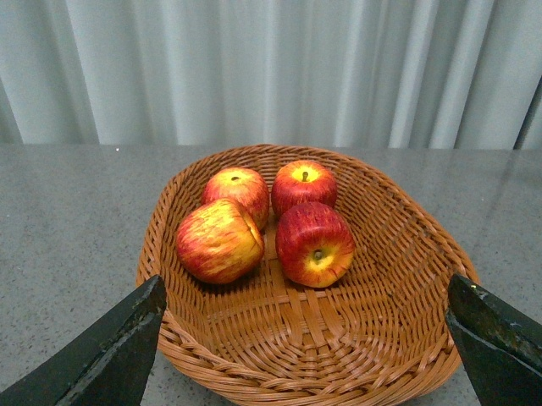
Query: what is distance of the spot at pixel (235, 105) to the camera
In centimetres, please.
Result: 62.8
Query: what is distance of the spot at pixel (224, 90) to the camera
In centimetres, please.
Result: 61.5
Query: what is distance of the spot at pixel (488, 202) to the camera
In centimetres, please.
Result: 45.6
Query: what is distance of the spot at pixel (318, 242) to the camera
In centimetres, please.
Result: 26.4
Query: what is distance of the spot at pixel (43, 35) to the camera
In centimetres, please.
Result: 55.8
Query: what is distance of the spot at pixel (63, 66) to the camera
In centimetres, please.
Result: 59.4
